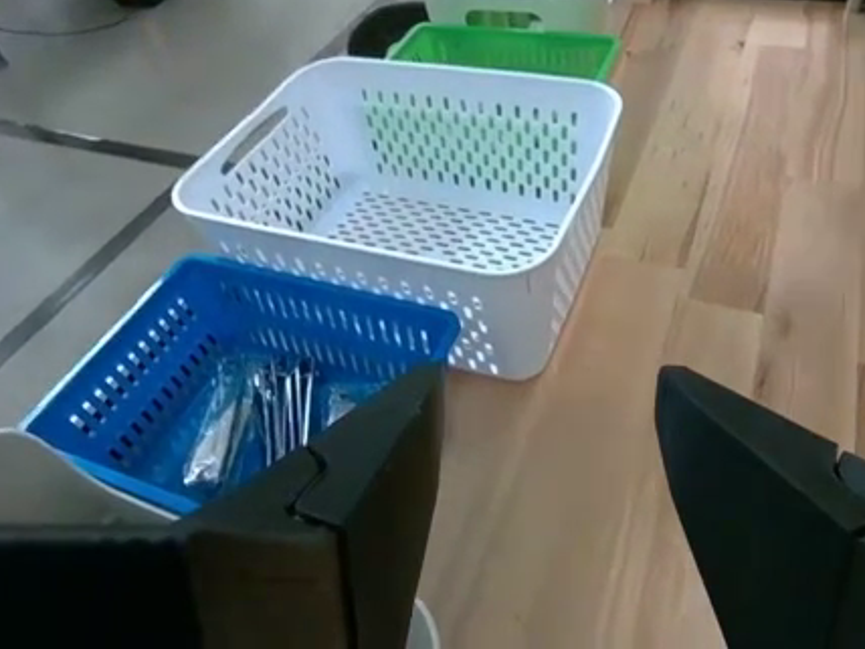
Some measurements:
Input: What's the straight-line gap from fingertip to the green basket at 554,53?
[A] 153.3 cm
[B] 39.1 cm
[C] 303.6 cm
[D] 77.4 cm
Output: [B] 39.1 cm
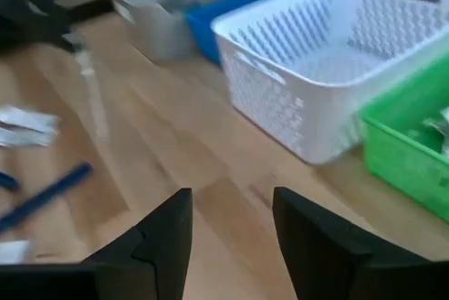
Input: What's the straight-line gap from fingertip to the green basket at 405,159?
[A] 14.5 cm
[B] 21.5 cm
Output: [A] 14.5 cm
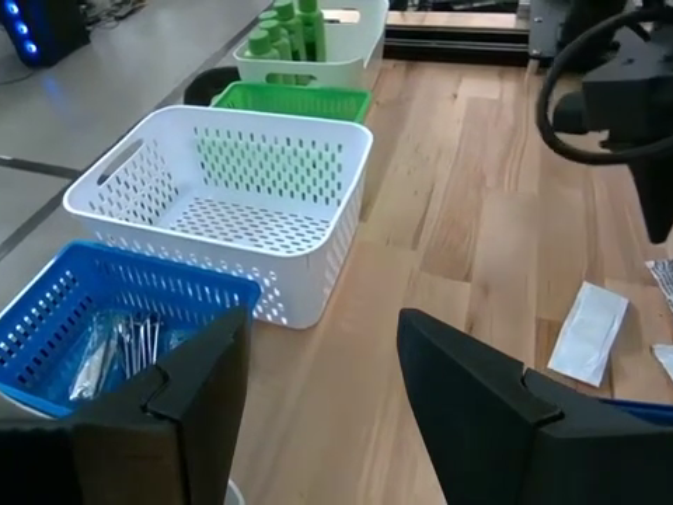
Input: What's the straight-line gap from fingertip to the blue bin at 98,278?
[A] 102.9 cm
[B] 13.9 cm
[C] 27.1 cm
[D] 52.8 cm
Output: [C] 27.1 cm
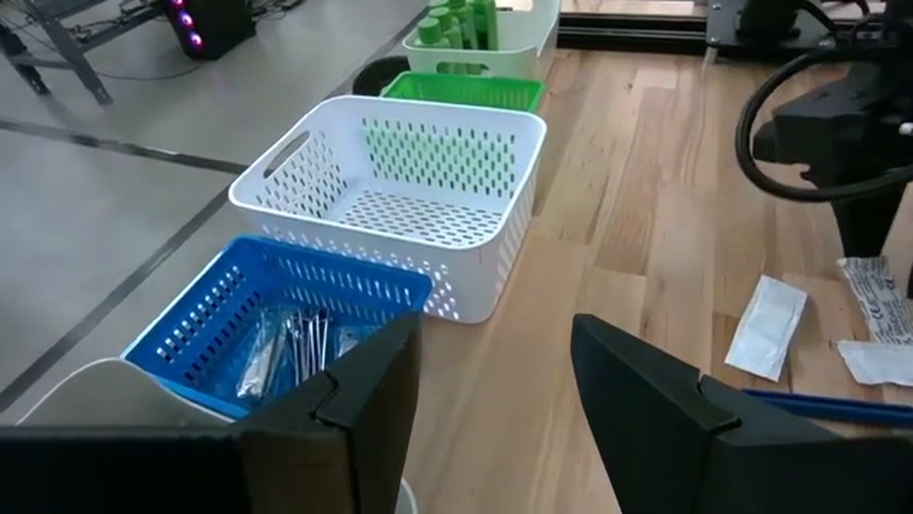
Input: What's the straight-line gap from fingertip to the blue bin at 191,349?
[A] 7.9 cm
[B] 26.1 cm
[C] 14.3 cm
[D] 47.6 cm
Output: [B] 26.1 cm
